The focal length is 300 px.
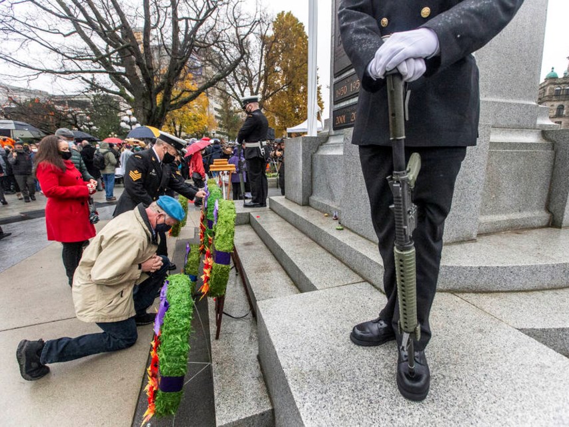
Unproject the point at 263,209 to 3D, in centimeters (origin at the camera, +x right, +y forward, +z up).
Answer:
(-40, 589, 9)

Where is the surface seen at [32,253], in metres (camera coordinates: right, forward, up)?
(-4.37, 5.37, -0.70)

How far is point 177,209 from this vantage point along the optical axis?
2.70 m

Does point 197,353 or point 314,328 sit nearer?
point 314,328

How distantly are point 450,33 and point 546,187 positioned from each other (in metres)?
3.06

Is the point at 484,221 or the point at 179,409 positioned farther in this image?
the point at 484,221

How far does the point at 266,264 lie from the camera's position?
11.9 feet

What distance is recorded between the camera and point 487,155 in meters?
2.44

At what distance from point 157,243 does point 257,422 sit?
5.48ft

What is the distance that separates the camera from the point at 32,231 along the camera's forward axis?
6.95 meters

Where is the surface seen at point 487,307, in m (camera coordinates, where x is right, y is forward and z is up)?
(1.37, 1.93, -0.63)

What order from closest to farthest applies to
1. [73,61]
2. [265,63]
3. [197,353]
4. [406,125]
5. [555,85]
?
1. [406,125]
2. [197,353]
3. [73,61]
4. [265,63]
5. [555,85]

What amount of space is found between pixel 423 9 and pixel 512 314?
6.09ft

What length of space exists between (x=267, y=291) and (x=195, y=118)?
101 feet

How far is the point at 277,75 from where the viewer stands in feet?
77.4

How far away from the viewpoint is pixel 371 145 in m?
1.38

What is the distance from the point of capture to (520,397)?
119 cm

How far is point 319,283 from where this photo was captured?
244 cm

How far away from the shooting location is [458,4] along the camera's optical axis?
101 cm

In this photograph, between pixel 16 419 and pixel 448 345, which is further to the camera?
pixel 16 419

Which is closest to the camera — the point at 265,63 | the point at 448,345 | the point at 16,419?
the point at 448,345

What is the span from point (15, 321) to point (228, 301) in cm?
217

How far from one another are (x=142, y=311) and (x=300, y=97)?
79.6ft
